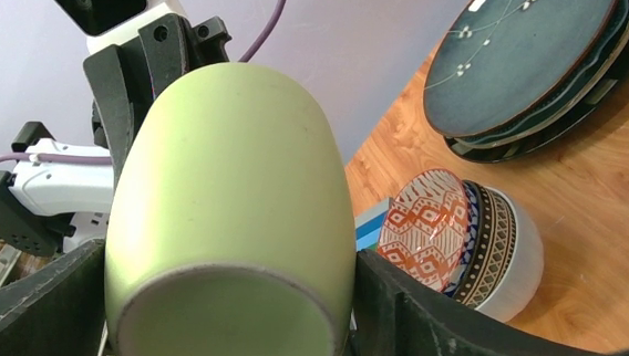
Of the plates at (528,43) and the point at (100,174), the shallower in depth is the point at (100,174).
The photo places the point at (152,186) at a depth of 0.114 m.
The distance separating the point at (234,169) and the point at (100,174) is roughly 0.333 m.
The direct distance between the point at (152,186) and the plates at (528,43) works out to 0.465 m.
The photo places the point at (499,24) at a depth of 0.537 m.
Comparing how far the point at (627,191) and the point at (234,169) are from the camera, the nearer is the point at (234,169).
